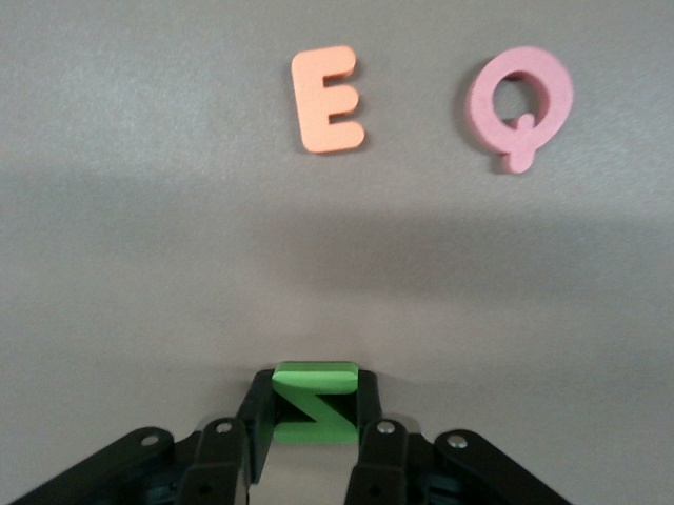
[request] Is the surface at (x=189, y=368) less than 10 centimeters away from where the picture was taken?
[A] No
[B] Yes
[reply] [A] No
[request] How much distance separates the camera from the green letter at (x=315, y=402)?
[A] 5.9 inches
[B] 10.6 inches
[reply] [A] 5.9 inches
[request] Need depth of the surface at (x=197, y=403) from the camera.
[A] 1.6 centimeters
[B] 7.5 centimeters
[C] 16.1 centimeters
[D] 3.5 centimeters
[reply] [C] 16.1 centimeters
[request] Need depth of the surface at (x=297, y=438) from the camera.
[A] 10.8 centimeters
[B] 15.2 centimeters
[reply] [B] 15.2 centimeters
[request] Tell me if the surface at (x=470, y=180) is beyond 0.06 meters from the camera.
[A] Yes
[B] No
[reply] [A] Yes
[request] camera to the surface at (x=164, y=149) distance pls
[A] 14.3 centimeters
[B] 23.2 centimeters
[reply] [A] 14.3 centimeters
